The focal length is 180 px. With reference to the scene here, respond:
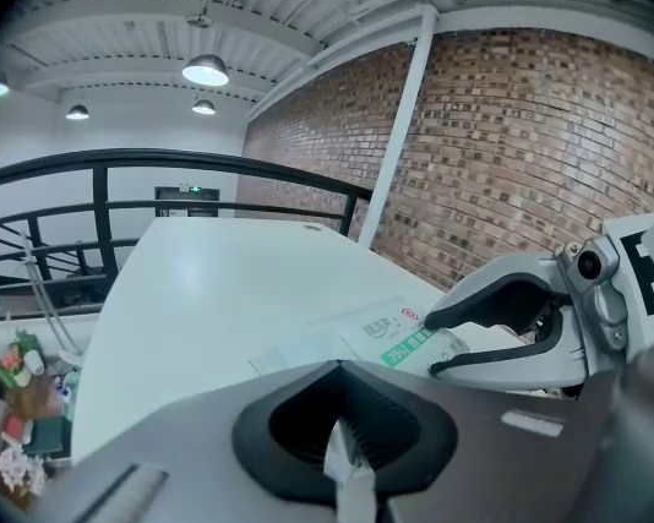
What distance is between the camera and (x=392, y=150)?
1016mm

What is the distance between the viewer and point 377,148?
1.302m

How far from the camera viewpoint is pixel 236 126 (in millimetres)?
4488

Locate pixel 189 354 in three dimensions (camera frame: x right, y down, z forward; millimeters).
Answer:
(-132, 86, 143)

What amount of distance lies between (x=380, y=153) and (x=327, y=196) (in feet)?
2.269

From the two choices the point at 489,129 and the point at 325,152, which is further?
the point at 325,152

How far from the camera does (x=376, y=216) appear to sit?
3.858 ft

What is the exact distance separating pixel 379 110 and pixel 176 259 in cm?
170.2

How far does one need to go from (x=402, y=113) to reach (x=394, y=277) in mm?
1123

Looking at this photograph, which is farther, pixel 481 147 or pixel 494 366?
pixel 481 147

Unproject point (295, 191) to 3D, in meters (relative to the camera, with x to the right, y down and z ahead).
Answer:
(-0.411, -0.912, 2.345)

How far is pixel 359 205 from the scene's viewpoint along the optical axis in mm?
1501

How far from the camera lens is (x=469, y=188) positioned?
2.695 feet

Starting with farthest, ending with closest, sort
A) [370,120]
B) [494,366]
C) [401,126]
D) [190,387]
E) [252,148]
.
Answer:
[252,148]
[370,120]
[401,126]
[190,387]
[494,366]

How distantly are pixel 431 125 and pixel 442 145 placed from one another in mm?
171

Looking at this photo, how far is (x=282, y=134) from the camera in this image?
8.920 feet

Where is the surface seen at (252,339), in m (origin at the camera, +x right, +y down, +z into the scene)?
(-0.080, 0.083, 0.182)

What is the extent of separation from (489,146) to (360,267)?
1043mm

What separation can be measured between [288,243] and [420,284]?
0.353 metres

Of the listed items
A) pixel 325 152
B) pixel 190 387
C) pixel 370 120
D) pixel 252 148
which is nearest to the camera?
pixel 190 387

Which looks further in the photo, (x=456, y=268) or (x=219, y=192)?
(x=219, y=192)

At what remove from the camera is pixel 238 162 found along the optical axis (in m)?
0.778

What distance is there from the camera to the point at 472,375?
81 millimetres
